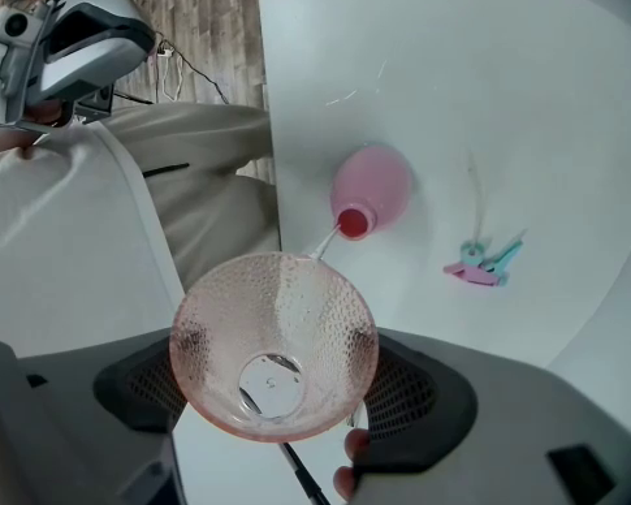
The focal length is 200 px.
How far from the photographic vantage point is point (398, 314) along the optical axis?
34.5 centimetres

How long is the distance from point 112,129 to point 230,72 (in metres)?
1.27

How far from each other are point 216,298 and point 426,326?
37.4cm

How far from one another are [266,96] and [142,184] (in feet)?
3.73

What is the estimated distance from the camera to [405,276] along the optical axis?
30.4 centimetres

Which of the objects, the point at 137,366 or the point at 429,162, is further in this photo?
the point at 429,162

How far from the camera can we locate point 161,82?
0.97m

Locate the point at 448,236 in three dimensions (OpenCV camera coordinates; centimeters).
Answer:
(17.9, -1.9, 24.9)

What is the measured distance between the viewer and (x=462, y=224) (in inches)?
9.22

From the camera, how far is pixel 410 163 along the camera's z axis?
0.22 metres

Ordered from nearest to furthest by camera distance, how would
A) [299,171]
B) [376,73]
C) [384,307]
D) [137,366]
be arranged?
[137,366], [376,73], [299,171], [384,307]

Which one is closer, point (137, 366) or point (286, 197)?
point (137, 366)

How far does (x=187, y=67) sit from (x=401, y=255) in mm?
1811

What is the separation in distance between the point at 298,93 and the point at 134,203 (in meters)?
0.25

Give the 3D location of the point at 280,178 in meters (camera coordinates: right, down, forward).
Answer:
(-0.055, -0.120, 0.304)

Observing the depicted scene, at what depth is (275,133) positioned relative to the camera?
0.868 ft

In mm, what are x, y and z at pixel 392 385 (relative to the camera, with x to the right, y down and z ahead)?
(29, 48, 65)

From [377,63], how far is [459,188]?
6.94 inches

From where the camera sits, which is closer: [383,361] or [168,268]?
[383,361]

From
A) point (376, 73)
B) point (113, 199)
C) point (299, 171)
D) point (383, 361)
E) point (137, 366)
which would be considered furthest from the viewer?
point (299, 171)

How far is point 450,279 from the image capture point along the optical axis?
276 mm

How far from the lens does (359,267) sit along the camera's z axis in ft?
1.08

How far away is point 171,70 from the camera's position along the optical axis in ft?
3.02
